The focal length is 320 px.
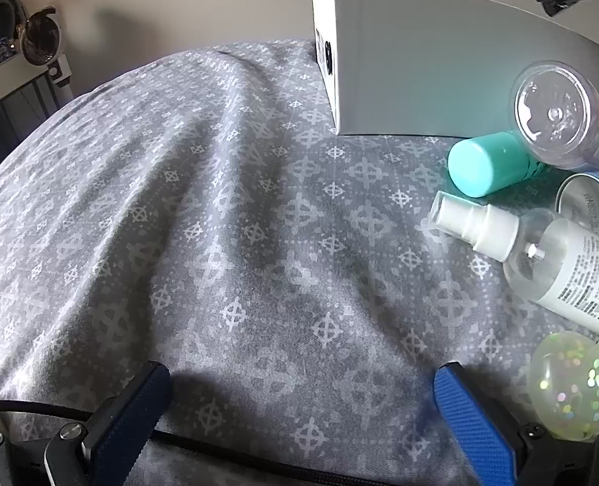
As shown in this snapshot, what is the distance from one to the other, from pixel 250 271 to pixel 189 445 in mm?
70

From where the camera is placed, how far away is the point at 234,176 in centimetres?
16.4

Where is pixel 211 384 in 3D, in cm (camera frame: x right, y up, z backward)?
(-3.0, -4.7, -9.7)

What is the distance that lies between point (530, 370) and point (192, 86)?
15.36 inches

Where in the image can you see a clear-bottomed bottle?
(565, 110)

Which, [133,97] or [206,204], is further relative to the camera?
[133,97]

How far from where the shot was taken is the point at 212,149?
19.7 centimetres

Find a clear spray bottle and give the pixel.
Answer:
(577, 276)

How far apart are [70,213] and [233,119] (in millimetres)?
131

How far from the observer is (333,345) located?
0.104 m

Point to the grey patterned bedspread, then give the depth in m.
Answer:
(201, 220), 0.149 m

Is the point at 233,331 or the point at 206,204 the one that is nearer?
the point at 233,331

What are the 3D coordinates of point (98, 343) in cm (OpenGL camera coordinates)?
(-7.9, -3.8, -10.3)

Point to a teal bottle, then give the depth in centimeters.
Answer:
(483, 163), 14.1 centimeters

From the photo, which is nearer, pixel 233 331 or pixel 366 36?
pixel 233 331

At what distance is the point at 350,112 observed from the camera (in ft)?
0.626

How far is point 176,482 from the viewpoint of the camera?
0.072m

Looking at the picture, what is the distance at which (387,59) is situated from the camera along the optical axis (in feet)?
0.533

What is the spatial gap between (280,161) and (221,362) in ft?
0.390

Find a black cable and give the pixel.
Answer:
(303, 475)

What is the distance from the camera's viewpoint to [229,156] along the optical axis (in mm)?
177

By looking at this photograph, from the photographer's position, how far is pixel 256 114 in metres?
0.223
